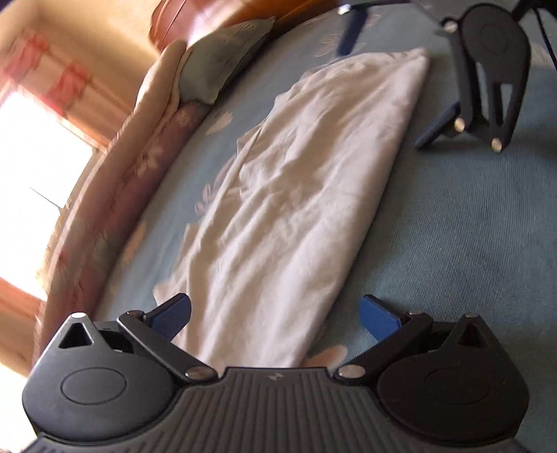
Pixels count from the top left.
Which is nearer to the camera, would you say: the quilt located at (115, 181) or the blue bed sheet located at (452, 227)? blue bed sheet
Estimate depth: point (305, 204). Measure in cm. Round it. 22
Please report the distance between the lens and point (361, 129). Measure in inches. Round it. 8
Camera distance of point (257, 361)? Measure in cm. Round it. 17
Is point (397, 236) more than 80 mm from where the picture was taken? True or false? True
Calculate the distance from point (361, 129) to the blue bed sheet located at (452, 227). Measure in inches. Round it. 5
